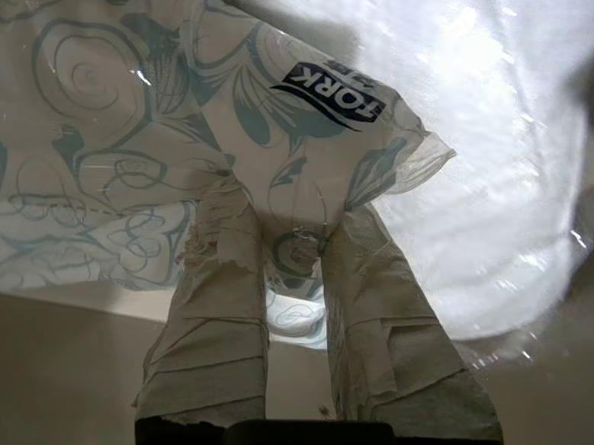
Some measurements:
Is it more than 20 in from the camera to the spot at pixel (49, 193)? Return a boolean.
false

the depth at the spot at pixel (119, 161)?
It's 6.8 in away.

Find the tissue pack and give the pixel.
(60, 137)

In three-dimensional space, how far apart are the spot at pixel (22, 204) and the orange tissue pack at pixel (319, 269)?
The camera can't see the orange tissue pack from here.

